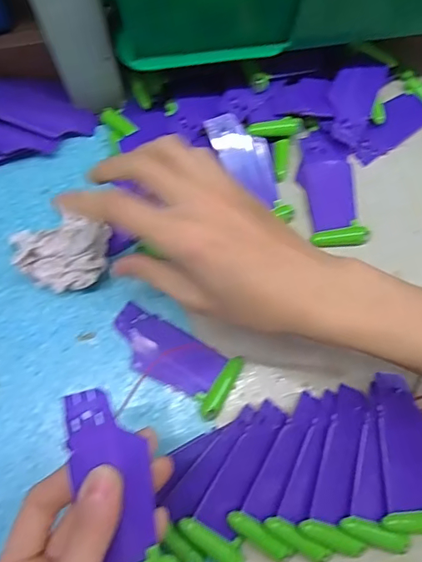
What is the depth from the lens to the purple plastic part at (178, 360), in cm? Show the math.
Edges: (114, 321), (236, 384)
Physical span across the line of sight ≈ 9.1 cm
Apparent span = √((236 - 114)² + (384 - 321)²) = 137 px
Focal length ≈ 480 px
Distance = focal length · physical span / apparent span = 480 · 9.1 / 137 = 31.9 cm
